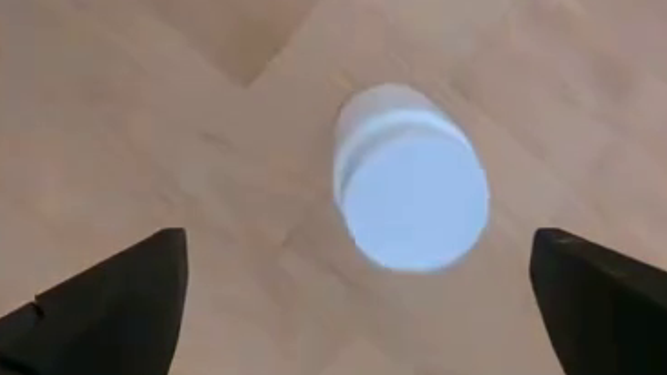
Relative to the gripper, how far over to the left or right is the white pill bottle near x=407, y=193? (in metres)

Right: 0.016 meters.

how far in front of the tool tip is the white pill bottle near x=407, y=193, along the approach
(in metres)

0.034 meters.

